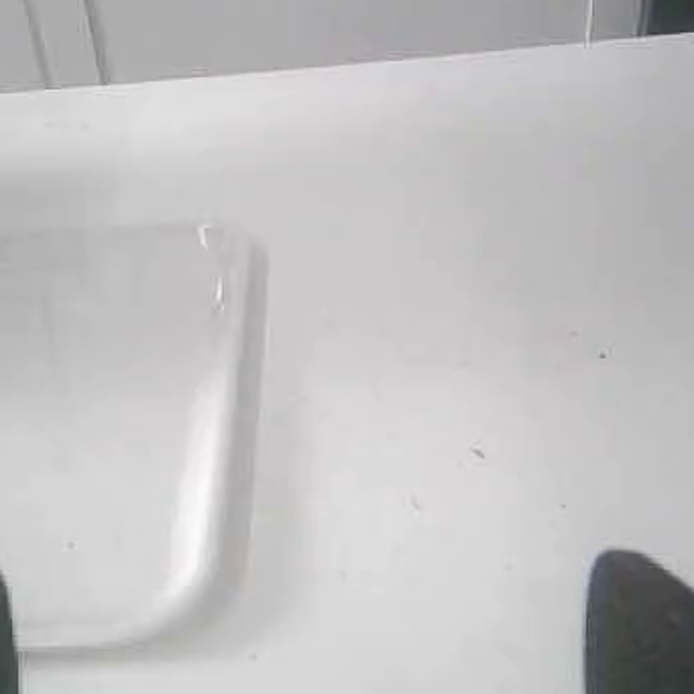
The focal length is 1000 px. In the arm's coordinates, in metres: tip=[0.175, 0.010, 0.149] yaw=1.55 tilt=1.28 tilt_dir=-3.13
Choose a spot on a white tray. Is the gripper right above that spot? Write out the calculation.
White tray: pixel (7, 430)
Where the gripper would land: below the picture
Error right in the picture ≈ -0.121 m
Error up in the picture ≈ 0.222 m
Picture right, in the arm's axes = (cos(yaw), sin(yaw)) = (cos(1.55), sin(1.55)) = (0.021, 1.000)
Picture up, in the arm's axes = (-sin(yaw), cos(yaw)) = (-1.000, 0.021)
Move = error right × picture right + error up × picture up = -0.121 × (0.021, 1.000) + 0.222 × (-1.000, 0.021) = (-0.225, -0.116) m
Goal = tip + move = (0.175, 0.010) + (-0.225, -0.116) = (-0.050, -0.106) m
Length of the move = √((-0.225)² + (-0.116)²) = 0.253 m
Lined up (within 0.02 m)? 0.253 ≥ 0.02, so no
